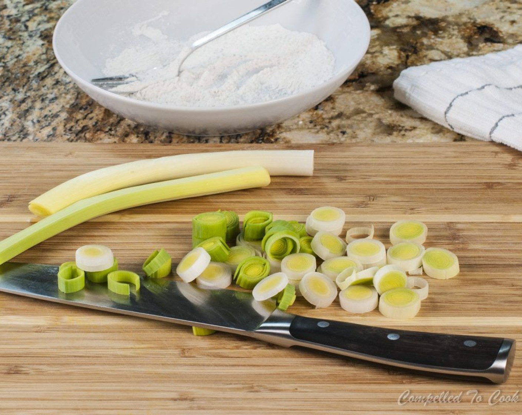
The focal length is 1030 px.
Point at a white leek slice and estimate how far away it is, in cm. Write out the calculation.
Location: (399, 304)
Endpoints: (379, 304), (420, 303)
Size in the image = √((420 − 379)² + (304 − 303)²) = 41 px
Actual size ≈ 2.3 cm
Depth = focal length × actual size / size in the image = 1030 × 2.3 / 41 = 57.8 cm
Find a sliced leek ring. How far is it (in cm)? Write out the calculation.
Location: (338, 266)
Endpoints: (317, 270), (360, 262)
Size in the image = √((360 − 317)² + (270 − 262)²) = 44 px
Actual size ≈ 2.6 cm
Depth = focal length × actual size / size in the image = 1030 × 2.6 / 44 = 60.9 cm
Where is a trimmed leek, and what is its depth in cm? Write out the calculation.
Location: (168, 173)
Endpoints: (30, 202), (313, 152)
Size in the image = √((313 − 30)² + (202 − 152)²) = 287 px
Actual size ≈ 19.0 cm
Depth = focal length × actual size / size in the image = 1030 × 19.0 / 287 = 68.2 cm
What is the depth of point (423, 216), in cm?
65.7
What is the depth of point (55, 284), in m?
0.595
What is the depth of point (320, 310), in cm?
58.4
